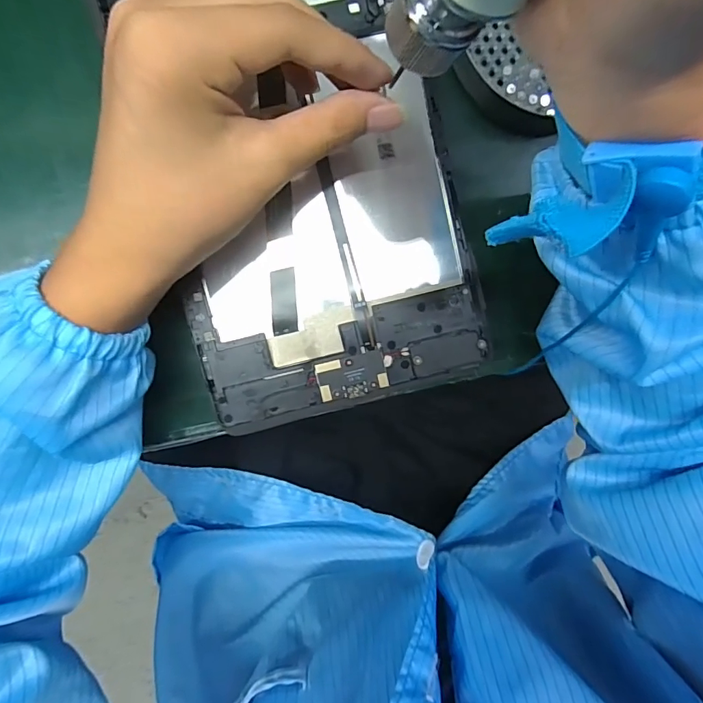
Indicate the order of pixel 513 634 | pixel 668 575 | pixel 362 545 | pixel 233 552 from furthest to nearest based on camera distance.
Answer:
pixel 233 552 > pixel 362 545 > pixel 513 634 > pixel 668 575

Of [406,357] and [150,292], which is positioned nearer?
[150,292]

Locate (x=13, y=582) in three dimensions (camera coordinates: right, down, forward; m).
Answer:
(-0.170, 0.116, 0.224)

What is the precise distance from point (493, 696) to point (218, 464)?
0.280 metres

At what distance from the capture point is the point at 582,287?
186mm

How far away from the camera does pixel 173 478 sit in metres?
0.444

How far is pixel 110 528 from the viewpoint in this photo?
999 mm

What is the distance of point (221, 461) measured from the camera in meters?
0.409

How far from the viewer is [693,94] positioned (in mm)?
114

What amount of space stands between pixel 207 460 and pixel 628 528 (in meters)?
0.327

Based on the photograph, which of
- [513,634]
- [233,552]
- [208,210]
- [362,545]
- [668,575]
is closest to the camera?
[208,210]

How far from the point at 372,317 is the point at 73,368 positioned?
0.138 m

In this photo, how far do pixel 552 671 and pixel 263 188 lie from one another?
0.829 ft

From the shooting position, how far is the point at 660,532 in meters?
0.218

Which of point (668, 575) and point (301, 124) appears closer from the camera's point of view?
point (301, 124)

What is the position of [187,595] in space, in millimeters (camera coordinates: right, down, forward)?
(-145, 214, 394)

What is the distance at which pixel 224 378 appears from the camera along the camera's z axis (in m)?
0.235

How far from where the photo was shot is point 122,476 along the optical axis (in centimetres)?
22.8

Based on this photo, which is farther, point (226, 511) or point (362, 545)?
point (226, 511)

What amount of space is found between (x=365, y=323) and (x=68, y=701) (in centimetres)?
22.9

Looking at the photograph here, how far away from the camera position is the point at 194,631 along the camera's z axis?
1.246 ft

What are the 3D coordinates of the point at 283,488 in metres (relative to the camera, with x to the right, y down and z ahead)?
(-0.058, 0.115, 0.377)

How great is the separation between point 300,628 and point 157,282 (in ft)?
0.722
